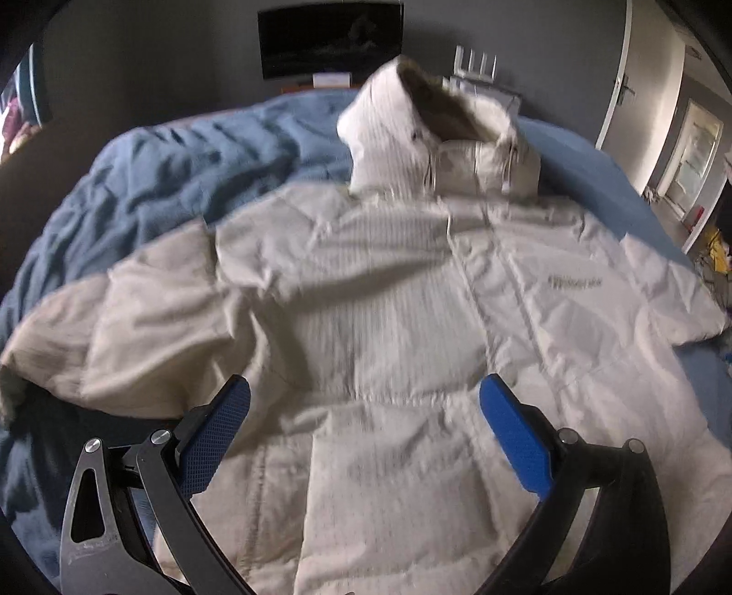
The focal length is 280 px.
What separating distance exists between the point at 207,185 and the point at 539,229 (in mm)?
470

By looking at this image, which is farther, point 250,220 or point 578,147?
point 578,147

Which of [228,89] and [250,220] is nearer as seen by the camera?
[250,220]

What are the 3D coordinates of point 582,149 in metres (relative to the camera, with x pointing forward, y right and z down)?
(0.503, 0.580, -0.403)

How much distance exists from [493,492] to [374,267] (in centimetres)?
20.8

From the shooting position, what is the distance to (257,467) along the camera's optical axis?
0.453 feet

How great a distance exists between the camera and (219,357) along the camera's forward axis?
0.172 m

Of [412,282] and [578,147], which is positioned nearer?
[412,282]

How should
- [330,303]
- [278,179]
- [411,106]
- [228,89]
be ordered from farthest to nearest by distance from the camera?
[228,89]
[278,179]
[411,106]
[330,303]

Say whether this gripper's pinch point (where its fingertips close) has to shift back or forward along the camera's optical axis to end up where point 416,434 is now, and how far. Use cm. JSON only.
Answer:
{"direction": "forward", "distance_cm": 3.3}

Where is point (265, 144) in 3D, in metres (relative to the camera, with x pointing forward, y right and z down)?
(0.424, -0.178, -0.276)

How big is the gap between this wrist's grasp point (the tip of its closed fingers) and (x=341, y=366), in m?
0.068

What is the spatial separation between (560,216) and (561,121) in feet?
5.874

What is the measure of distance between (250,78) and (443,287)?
178.5 centimetres

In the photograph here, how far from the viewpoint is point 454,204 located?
32.6cm

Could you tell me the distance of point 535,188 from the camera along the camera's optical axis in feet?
1.123

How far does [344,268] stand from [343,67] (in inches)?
59.68

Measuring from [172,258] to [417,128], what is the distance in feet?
1.054

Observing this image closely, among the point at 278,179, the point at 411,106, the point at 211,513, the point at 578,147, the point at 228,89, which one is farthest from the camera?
the point at 228,89

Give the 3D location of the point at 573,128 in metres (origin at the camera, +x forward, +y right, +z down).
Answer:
(1.283, 1.449, -1.195)

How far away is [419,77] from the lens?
363 millimetres

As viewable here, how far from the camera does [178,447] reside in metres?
0.060

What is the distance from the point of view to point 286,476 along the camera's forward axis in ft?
0.453

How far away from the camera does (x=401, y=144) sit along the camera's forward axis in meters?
0.316

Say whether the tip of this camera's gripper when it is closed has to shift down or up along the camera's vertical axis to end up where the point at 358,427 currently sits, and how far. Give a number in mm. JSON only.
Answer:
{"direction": "down", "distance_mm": 47}

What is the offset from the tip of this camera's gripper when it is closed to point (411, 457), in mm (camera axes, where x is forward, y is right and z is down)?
(22, 28, 62)

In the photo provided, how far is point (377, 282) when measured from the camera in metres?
0.246
